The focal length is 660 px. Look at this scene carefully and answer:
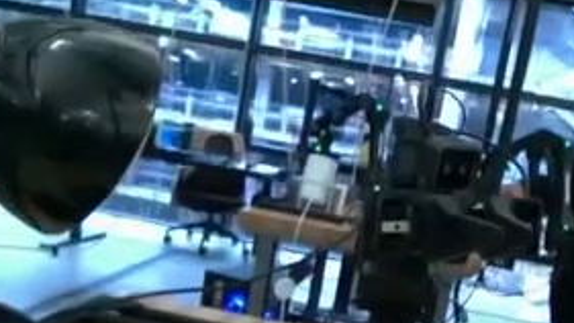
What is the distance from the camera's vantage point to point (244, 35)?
4.738m

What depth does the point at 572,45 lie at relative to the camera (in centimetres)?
432.5

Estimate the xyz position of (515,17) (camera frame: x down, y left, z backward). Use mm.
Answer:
(-947, -1515, -4344)

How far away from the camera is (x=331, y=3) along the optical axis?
182.60 inches

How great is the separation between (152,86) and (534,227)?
1.222 feet

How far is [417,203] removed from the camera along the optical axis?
58.1cm

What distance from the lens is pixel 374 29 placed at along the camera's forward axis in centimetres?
457.9

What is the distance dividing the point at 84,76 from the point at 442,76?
425.3 cm

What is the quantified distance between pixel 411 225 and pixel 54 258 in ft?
12.788

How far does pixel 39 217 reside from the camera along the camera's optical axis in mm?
372

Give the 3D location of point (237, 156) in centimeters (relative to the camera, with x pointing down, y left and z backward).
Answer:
(-2.3, 31.4, -460.0)

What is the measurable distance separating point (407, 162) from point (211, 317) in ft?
1.323

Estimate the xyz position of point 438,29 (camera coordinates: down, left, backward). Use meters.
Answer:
(-0.881, -1.030, -4.503)

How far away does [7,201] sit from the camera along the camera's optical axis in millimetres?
371

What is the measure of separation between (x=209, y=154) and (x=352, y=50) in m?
1.203

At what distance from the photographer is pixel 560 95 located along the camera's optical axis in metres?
4.320

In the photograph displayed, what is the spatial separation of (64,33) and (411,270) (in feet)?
1.484

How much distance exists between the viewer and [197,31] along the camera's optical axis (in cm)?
479.4
